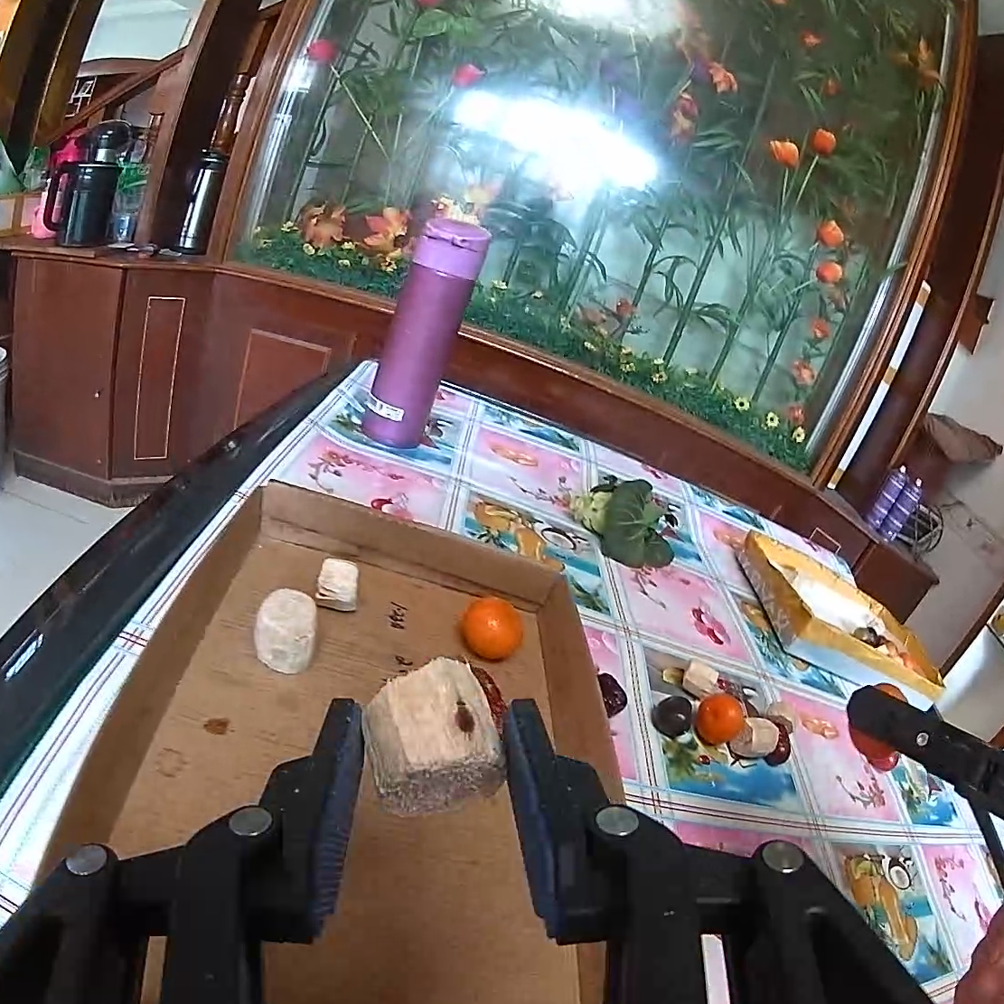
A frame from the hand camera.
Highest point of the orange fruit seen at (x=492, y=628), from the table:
34 mm.
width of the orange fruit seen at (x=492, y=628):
36 mm.
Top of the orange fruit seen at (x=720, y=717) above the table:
29 mm.
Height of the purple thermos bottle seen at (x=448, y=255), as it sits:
210 mm.
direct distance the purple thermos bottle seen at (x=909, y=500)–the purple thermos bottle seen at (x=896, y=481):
73 mm.
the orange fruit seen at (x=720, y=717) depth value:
312 mm.
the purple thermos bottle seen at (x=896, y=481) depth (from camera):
1241 mm.
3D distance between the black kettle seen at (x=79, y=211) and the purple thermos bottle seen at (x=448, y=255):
1277 mm.
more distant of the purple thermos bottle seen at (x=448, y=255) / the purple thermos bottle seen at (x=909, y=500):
The purple thermos bottle seen at (x=909, y=500).
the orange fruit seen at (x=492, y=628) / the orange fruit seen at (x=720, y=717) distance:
163 mm.
